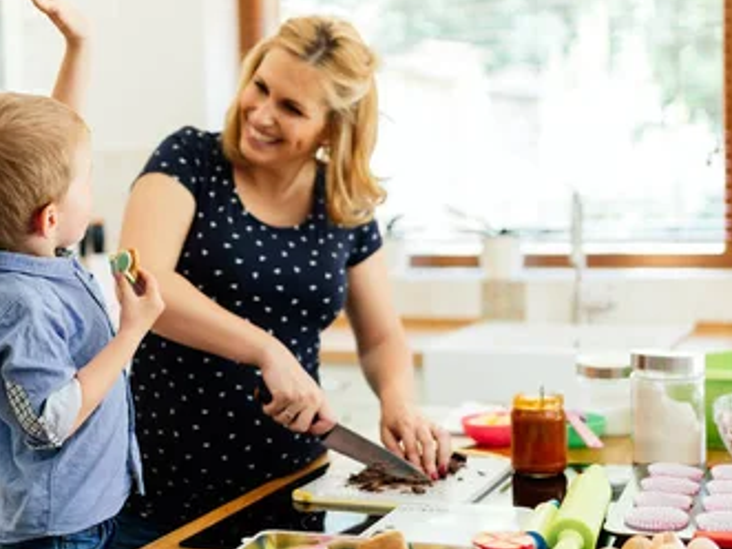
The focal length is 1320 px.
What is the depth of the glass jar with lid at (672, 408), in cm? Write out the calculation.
Edges: (668, 350), (667, 463)
Physical span ≈ 15.4 cm
Apparent span = √((668 − 667)² + (463 − 350)²) = 113 px
Distance = focal length × physical span / apparent span = 1320 × 15.4 / 113 = 179.9 cm
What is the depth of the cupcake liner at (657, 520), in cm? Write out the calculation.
Edges: (624, 520), (689, 520)
Physical span ≈ 7.4 cm
Apparent span = 689 − 624 = 65 px
Distance = focal length × physical span / apparent span = 1320 × 7.4 / 65 = 150.3 cm
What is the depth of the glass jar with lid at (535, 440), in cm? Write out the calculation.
Edges: (538, 393), (540, 478)
Physical span ≈ 11.4 cm
Apparent span = √((540 − 538)² + (478 − 393)²) = 85 px
Distance = focal length × physical span / apparent span = 1320 × 11.4 / 85 = 177.0 cm
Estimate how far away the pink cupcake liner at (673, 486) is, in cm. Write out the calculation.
Edges: (639, 482), (700, 487)
Physical span ≈ 7.5 cm
Apparent span = √((700 − 639)² + (487 − 482)²) = 61 px
Distance = focal length × physical span / apparent span = 1320 × 7.5 / 61 = 162.3 cm
